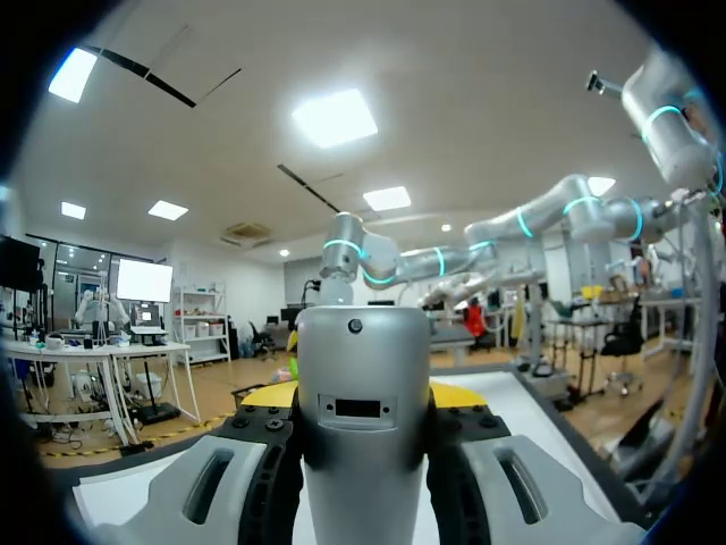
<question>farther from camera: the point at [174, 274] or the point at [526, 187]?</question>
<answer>The point at [174, 274]</answer>
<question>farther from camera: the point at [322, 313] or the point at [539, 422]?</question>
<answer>The point at [539, 422]</answer>
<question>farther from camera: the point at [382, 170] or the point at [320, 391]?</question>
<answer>The point at [382, 170]</answer>
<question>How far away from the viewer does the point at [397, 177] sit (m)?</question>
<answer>Around 2.89 meters</answer>
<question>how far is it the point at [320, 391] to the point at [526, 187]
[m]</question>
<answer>Around 4.02 meters</answer>
